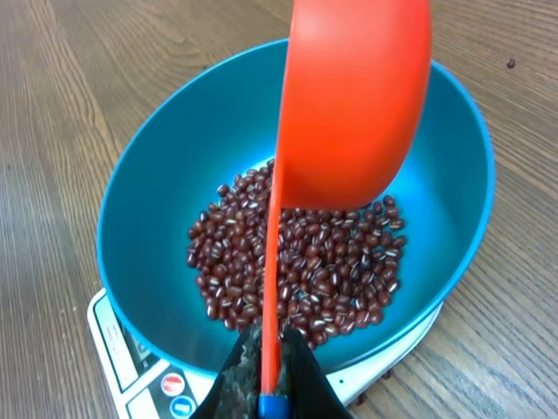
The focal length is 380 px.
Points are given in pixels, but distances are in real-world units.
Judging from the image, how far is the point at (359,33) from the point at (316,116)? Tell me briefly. Best guess: 1.6cm.
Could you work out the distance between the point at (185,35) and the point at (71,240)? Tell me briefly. Roughly 26.6cm.
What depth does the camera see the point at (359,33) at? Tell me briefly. Looks like 6.4cm.
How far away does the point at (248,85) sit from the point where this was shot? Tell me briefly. Roughly 21.4cm from the viewpoint.
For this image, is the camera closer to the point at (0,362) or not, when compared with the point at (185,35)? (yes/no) Yes.
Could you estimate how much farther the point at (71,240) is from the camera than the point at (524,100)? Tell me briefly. 5.7cm more distance.
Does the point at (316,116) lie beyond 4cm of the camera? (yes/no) Yes.
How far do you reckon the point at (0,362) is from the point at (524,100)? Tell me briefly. Straight line: 42.0cm.
